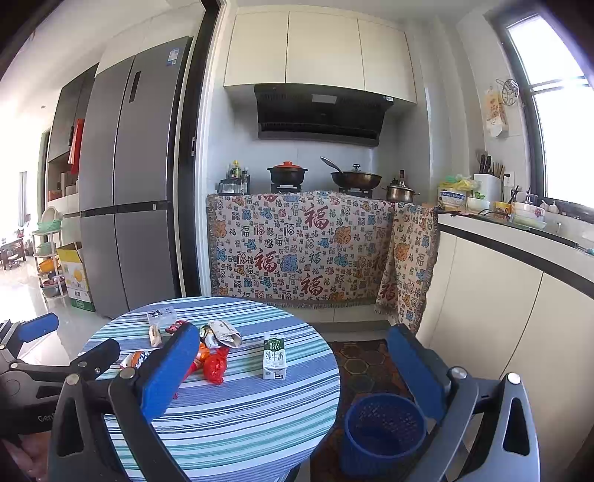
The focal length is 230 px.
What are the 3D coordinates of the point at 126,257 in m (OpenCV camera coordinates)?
(-0.919, 0.007, 1.010)

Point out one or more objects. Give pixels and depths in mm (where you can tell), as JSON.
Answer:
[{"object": "patterned mat", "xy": [364, 360], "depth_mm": 1057}, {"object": "blue mesh bin", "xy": [384, 426]}]

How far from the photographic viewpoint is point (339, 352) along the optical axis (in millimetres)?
1126

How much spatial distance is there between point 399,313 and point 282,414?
2.853 feet

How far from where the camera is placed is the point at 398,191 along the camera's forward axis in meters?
1.071

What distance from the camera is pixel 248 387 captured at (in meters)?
0.386

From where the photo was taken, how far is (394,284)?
3.647 feet

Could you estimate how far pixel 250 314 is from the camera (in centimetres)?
66.7

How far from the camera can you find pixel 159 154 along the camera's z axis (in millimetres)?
863

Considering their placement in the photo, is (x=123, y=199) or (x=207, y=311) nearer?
(x=207, y=311)

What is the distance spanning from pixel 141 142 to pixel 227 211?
23.19 inches

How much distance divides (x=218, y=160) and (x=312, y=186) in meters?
0.659

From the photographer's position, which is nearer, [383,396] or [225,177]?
[383,396]

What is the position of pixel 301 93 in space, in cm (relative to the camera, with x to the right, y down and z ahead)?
(4.8, -94.5, 108.2)

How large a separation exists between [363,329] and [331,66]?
5.072 ft

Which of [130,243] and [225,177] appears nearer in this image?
[130,243]

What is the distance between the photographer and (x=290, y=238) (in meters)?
1.075

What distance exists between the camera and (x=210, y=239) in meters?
1.058
